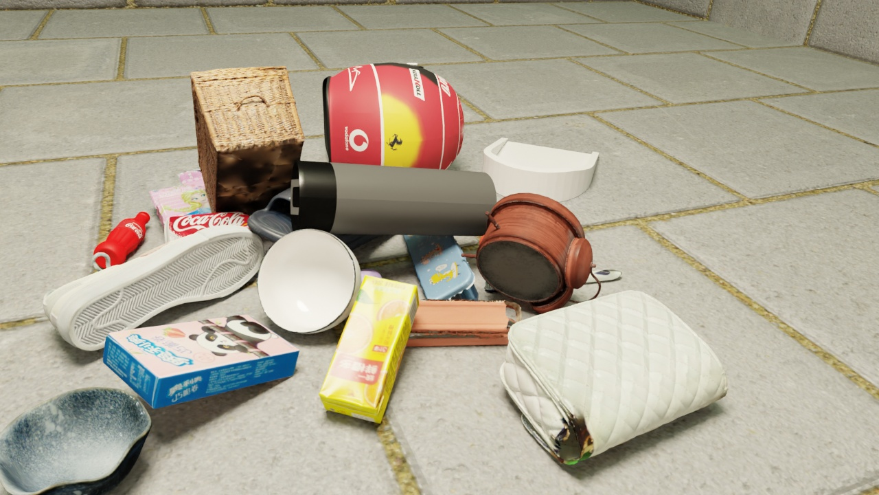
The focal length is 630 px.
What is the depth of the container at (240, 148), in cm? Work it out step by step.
Opposite edges: (246, 67), (246, 212)
True size across the line of sight ≈ 18.6 cm
Apparent size = 212 - 67 = 145 px
Distance from the camera = focal length · true size / apparent size = 630 · 18.6 / 145 = 80.8 cm
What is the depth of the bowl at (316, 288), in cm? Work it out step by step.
Opposite edges: (307, 228), (307, 334)
True size across the line of sight ≈ 11.8 cm
Apparent size = 334 - 228 = 106 px
Distance from the camera = focal length · true size / apparent size = 630 · 11.8 / 106 = 70.1 cm
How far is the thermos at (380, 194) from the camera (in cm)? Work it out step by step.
Opposite edges: (292, 192), (494, 204)
True size across the line of sight ≈ 24.4 cm
Apparent size = √((494 - 292)² + (204 - 192)²) = 202 px
Distance from the camera = focal length · true size / apparent size = 630 · 24.4 / 202 = 76.1 cm
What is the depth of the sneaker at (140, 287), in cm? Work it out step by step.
Opposite edges: (54, 328), (262, 241)
True size across the line of sight ≈ 25.4 cm
Apparent size = √((262 - 54)² + (328 - 241)²) = 225 px
Distance from the camera = focal length · true size / apparent size = 630 · 25.4 / 225 = 71.1 cm
